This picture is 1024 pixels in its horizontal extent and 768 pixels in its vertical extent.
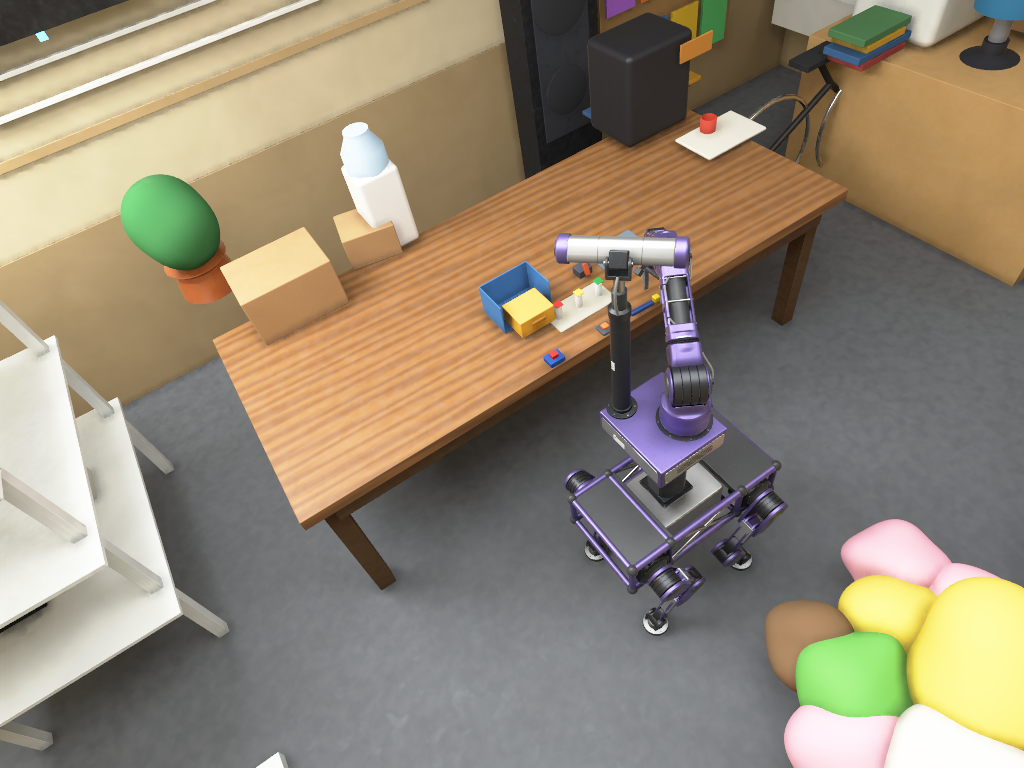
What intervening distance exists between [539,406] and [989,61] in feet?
8.363

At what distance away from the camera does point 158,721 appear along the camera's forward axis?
2.395 m

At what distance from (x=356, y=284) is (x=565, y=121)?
171.8cm

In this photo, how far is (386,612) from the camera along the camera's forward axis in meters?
2.529

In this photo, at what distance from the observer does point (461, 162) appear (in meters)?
3.682

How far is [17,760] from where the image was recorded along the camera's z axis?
2381 mm

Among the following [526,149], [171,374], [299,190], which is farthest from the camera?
[526,149]

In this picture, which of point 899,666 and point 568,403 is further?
point 568,403

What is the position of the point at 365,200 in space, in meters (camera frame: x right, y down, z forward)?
(-0.570, -0.714, 2.505)

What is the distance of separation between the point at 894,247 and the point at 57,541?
3.831 metres

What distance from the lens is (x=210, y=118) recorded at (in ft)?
9.333

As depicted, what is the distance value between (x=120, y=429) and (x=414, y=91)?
2110 mm

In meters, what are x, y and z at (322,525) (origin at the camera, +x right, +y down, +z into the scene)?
(-0.829, 0.619, 2.817)

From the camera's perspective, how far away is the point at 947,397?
2763mm

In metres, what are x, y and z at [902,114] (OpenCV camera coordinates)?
(1.885, -1.301, 3.108)

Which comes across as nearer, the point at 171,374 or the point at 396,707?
the point at 396,707

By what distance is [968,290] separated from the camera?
10.206 ft

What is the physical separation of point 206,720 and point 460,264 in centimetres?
196.9

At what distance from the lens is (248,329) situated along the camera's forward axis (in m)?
2.559

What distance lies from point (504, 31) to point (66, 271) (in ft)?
7.818

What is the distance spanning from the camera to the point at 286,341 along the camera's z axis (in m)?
2.483

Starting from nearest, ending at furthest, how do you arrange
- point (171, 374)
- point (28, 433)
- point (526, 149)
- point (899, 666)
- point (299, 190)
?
point (899, 666), point (28, 433), point (299, 190), point (171, 374), point (526, 149)

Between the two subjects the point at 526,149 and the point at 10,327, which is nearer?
the point at 10,327
